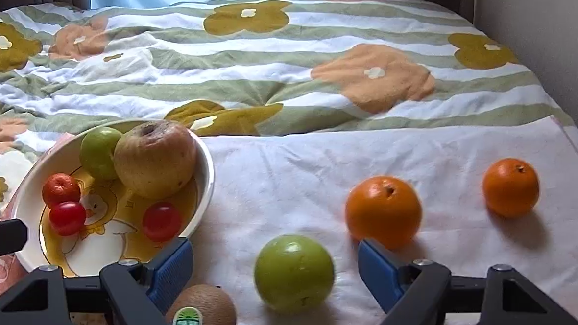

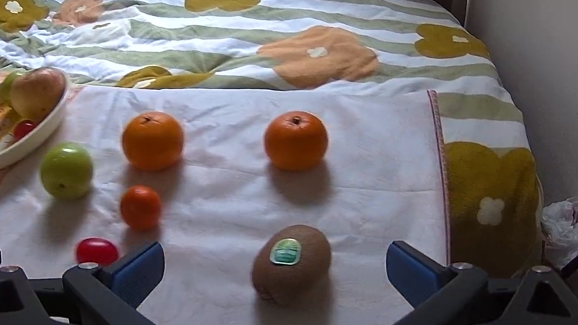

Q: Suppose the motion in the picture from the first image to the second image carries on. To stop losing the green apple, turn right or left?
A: left
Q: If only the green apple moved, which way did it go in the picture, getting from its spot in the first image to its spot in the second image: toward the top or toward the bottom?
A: toward the top
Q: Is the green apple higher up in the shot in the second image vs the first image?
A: yes
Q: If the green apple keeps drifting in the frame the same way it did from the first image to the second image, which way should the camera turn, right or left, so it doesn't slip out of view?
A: left
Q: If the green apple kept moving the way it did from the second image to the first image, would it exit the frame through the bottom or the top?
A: the bottom
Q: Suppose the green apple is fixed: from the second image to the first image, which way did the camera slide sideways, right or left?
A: left
